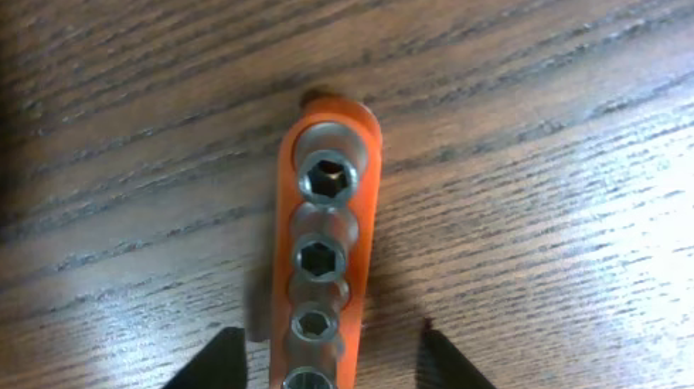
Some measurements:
| larger camera distance pixel (249, 101) or pixel (3, 385) | Pixel (3, 385). |
| Distance (pixel (300, 343), pixel (672, 195)) | 71 millimetres. |
| real distance pixel (3, 385) to pixel (249, 101) | 103 millimetres. |
| true distance pixel (465, 12) to pixel (465, 94) | 13 millimetres. |
| camera depth of pixel (672, 195) | 84 millimetres. |
| sensor-to-pixel (465, 94) distance | 79 millimetres. |
